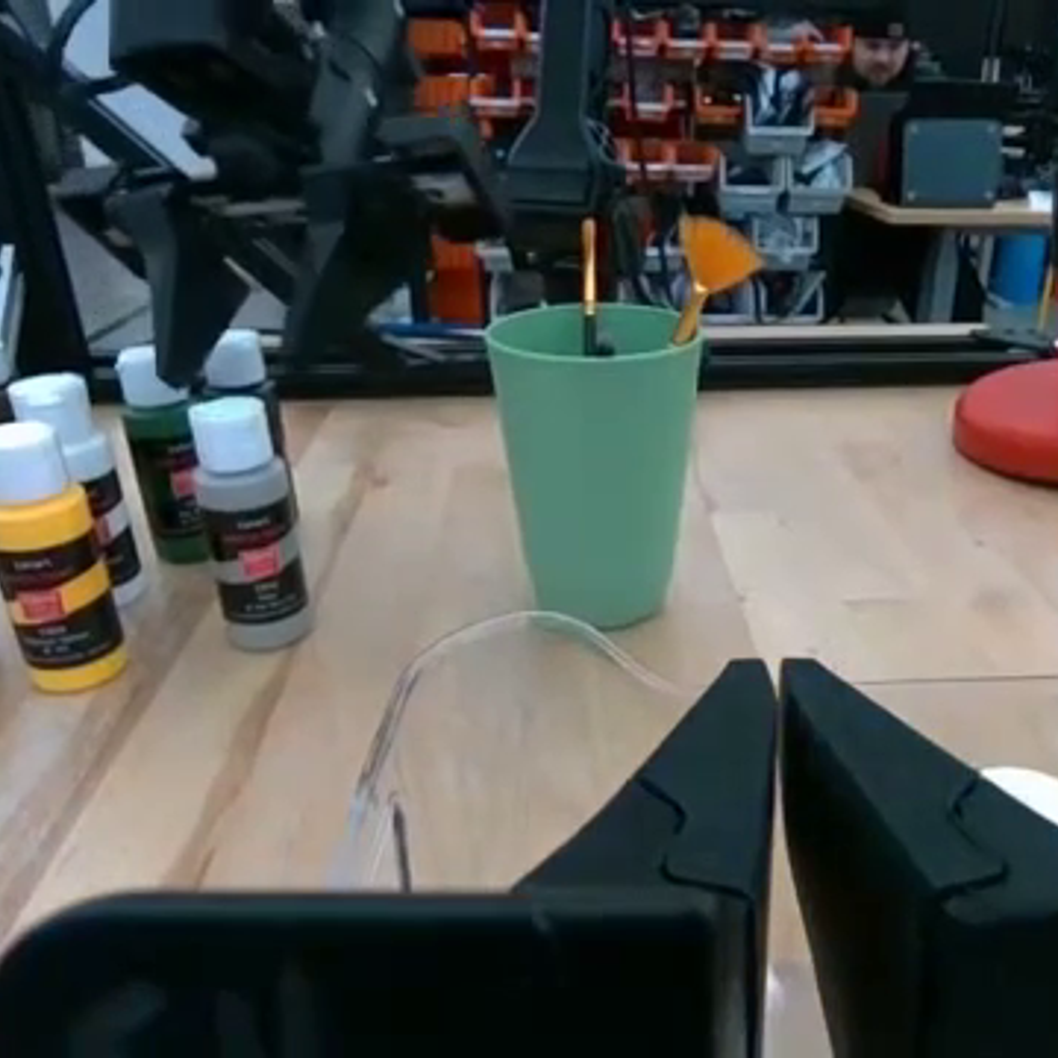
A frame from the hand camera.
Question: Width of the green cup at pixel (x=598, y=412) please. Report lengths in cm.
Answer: 7.0 cm

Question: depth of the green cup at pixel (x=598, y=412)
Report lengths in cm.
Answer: 35.0 cm

